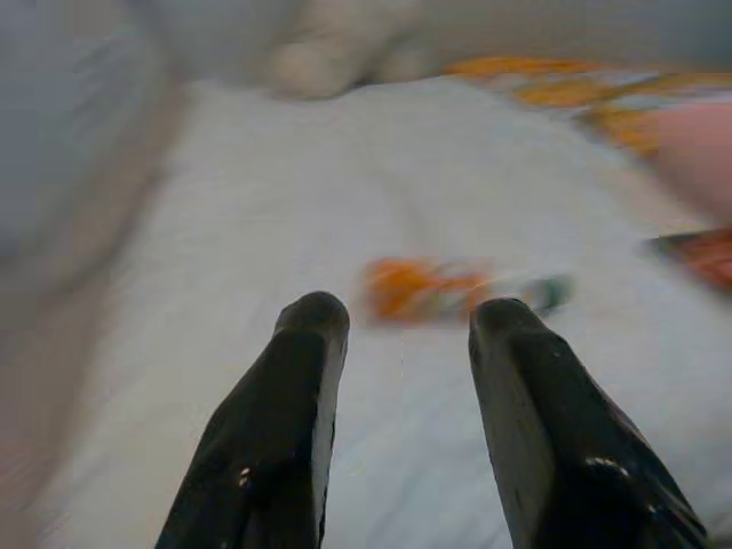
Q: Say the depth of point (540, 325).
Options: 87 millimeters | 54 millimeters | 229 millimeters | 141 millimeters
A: 87 millimeters
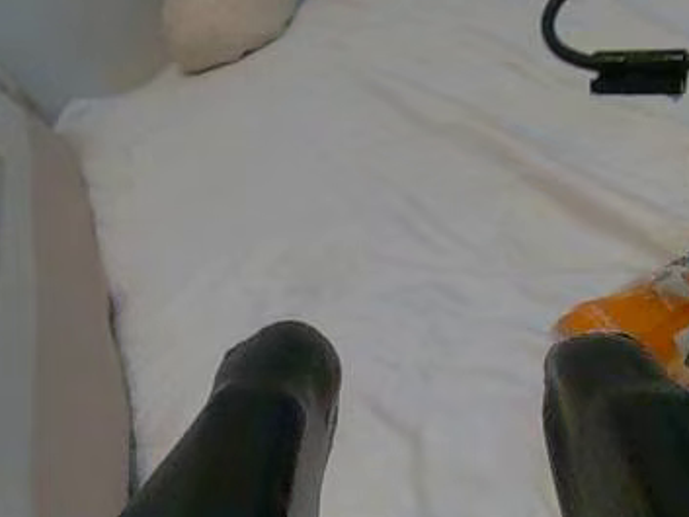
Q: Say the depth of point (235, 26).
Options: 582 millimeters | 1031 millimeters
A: 1031 millimeters
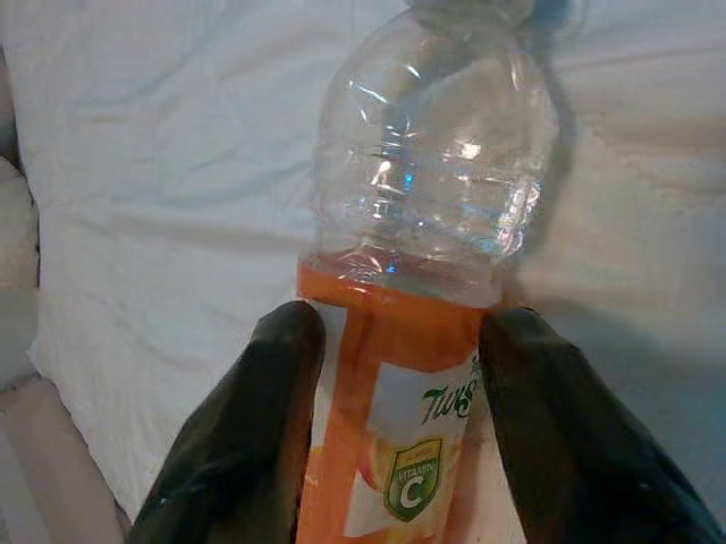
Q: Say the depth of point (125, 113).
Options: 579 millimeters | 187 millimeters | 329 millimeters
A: 329 millimeters
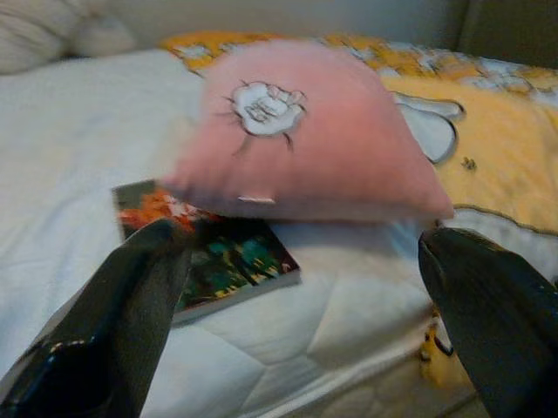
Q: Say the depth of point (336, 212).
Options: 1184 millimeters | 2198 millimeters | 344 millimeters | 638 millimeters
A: 344 millimeters
